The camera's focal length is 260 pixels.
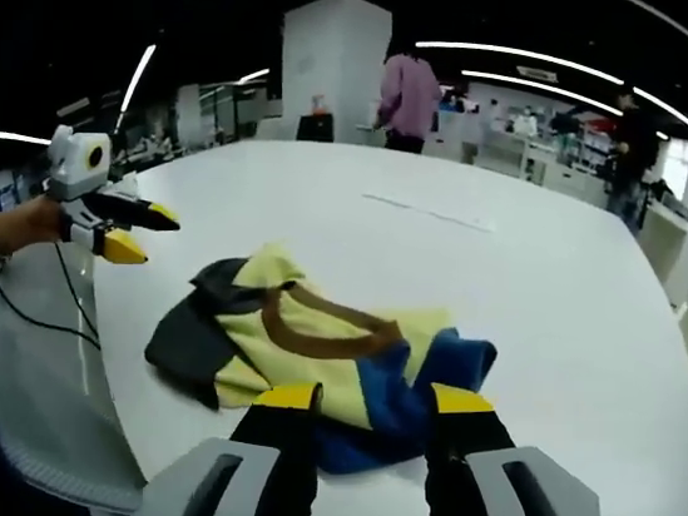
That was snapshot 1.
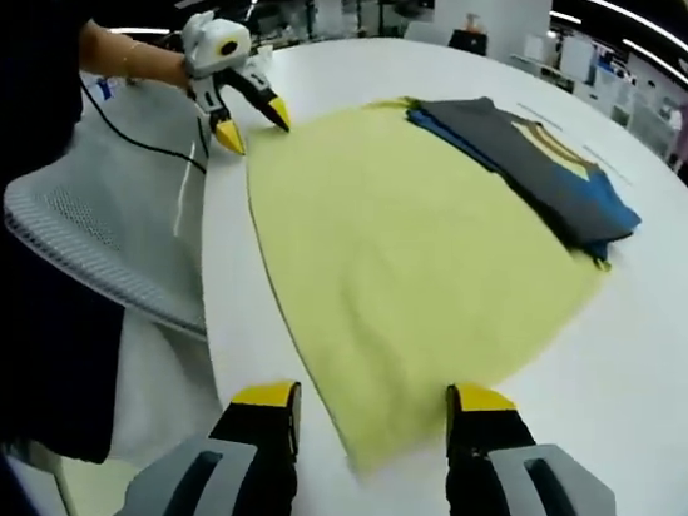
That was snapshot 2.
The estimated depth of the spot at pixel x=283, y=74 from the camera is 59.8cm.
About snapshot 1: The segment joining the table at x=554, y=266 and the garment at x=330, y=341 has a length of 37.2cm.
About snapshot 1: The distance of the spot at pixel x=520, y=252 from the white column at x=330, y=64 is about 299.5cm.
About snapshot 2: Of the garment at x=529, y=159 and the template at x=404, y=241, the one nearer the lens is the template.
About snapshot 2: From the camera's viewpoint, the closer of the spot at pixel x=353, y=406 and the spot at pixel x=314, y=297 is the spot at pixel x=353, y=406.
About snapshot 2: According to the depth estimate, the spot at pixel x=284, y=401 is 8.9cm from the camera.
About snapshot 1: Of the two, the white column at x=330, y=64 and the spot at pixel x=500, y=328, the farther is the white column at x=330, y=64.
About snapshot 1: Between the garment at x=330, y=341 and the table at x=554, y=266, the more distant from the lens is the table.
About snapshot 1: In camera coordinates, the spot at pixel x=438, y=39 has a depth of 337.4cm.
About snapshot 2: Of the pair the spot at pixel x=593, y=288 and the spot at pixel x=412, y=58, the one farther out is the spot at pixel x=412, y=58.
